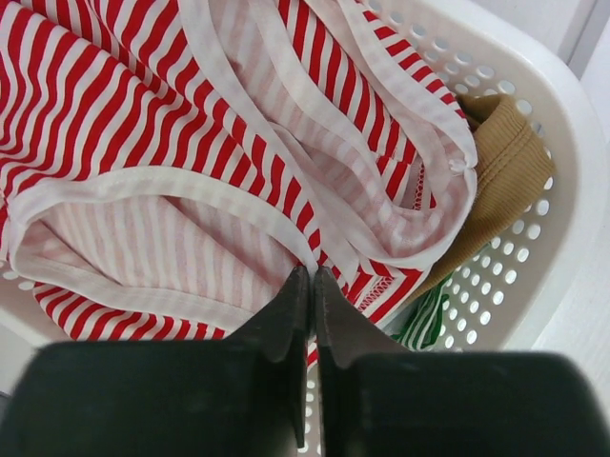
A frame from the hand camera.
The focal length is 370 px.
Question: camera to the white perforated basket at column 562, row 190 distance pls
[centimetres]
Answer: 15.4 cm.

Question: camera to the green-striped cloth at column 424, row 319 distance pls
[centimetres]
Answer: 19.9 cm.

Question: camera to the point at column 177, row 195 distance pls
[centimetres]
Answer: 16.0 cm.

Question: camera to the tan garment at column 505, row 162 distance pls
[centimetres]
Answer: 16.0 cm.

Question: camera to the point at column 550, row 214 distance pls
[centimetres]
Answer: 15.9 cm.

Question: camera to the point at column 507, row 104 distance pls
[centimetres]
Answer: 15.9 cm.

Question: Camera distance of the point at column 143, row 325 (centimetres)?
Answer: 19.1 cm.

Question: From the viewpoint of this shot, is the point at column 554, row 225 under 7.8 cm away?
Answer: No.

